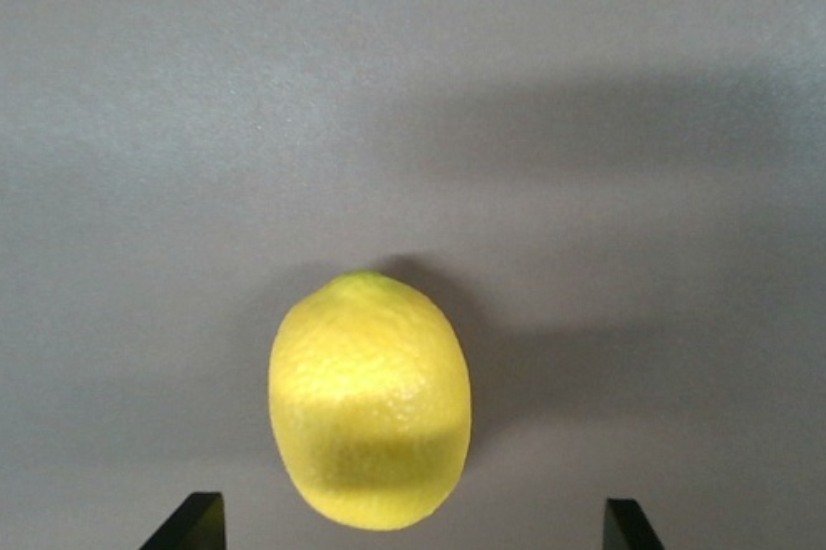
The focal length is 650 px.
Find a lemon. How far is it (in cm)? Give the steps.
Position in the image: (371, 407)
Opposite edges: (369, 271), (369, 529)
Span in the image = 529 - 271 = 258 px
True span ≈ 8.1 cm
Distance = focal length * true span / span in the image = 650 * 8.1 / 258 = 20.4 cm
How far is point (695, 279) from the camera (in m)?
0.233
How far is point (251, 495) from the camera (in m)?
0.259
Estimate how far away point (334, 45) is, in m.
0.217
